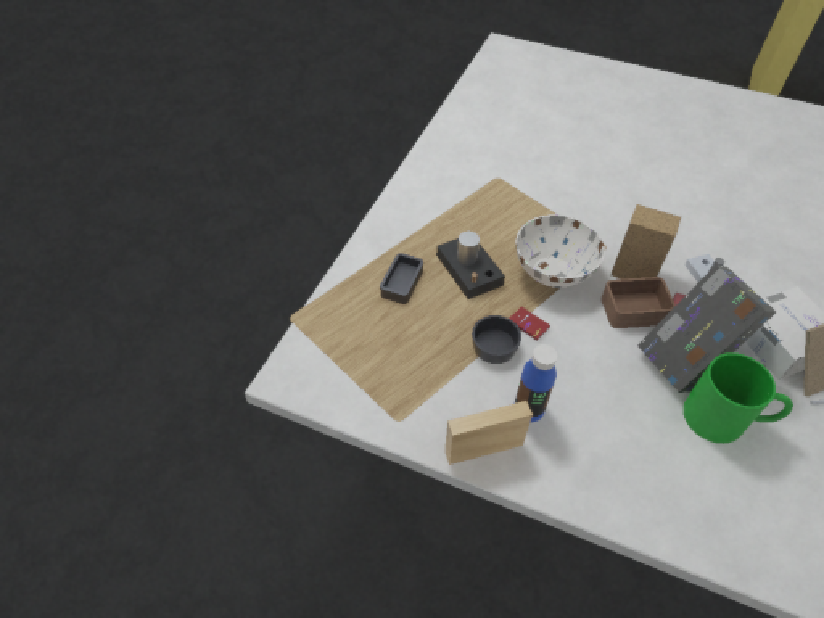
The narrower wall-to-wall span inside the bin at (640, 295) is 6 centimetres.
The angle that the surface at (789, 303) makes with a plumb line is 90°.
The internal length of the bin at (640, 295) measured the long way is 9 centimetres.
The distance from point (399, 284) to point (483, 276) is 14 centimetres.
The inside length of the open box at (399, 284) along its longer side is 7 centimetres.
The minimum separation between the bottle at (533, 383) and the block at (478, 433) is 2 centimetres.
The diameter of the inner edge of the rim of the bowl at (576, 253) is 13 centimetres.
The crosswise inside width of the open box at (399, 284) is 4 centimetres.
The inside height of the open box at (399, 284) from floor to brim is 2 centimetres.
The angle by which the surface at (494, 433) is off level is 90°.
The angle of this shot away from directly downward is 38°.
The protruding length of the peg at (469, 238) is 4 centimetres.
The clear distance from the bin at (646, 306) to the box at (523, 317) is 10 centimetres.
